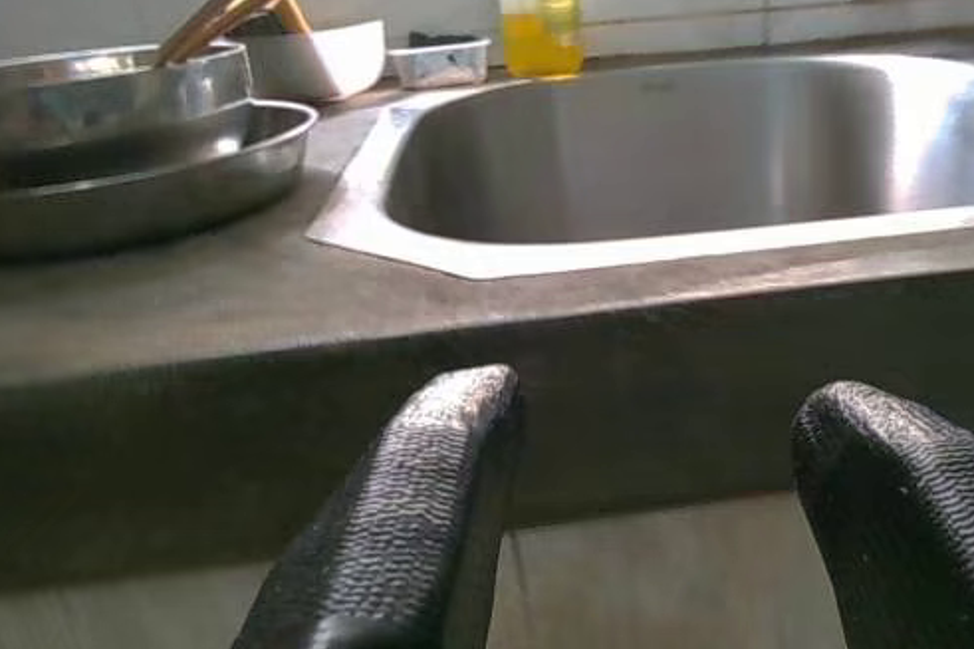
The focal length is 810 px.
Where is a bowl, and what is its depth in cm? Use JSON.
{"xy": [328, 64], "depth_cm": 61.9}
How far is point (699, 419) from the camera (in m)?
0.254
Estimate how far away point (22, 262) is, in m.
0.327
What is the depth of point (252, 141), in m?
0.444
